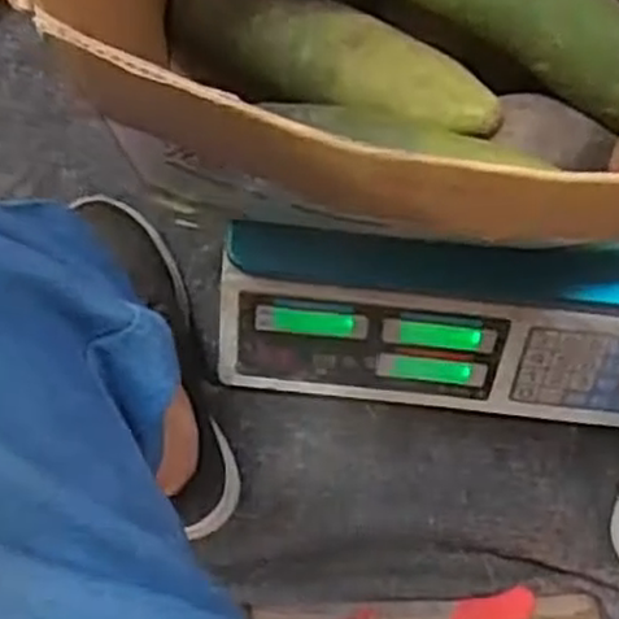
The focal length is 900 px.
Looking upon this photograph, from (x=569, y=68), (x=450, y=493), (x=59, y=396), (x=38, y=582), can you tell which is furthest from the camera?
(x=450, y=493)

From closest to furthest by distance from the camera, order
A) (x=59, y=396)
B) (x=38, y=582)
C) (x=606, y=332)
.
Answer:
(x=38, y=582), (x=59, y=396), (x=606, y=332)

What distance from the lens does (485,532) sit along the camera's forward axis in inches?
25.06

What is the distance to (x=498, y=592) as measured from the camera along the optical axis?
2.066 ft

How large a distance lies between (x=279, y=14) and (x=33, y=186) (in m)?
0.273

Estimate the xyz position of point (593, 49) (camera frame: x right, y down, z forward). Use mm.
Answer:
(144, -131, 463)

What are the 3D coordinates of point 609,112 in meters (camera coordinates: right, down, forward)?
(0.160, -0.105, 0.485)

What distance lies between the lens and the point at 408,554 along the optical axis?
2.121 feet

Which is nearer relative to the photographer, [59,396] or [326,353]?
[59,396]

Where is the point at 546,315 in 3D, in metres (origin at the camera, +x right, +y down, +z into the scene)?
(0.157, 0.004, 0.594)

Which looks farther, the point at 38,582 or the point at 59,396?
the point at 59,396

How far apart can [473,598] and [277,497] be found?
16.0 cm

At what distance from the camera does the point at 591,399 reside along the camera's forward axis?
0.631 m

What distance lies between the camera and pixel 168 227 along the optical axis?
68.2 centimetres

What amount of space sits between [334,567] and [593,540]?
0.192 metres

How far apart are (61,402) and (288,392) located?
409 millimetres

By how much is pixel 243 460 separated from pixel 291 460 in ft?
0.116

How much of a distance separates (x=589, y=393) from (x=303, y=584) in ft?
0.806

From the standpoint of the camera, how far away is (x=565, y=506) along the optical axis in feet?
2.119

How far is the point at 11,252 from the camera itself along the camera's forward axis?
0.804ft

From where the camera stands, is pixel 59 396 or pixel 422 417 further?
pixel 422 417

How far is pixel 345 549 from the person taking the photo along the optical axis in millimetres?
645

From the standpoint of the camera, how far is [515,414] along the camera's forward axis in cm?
65.1
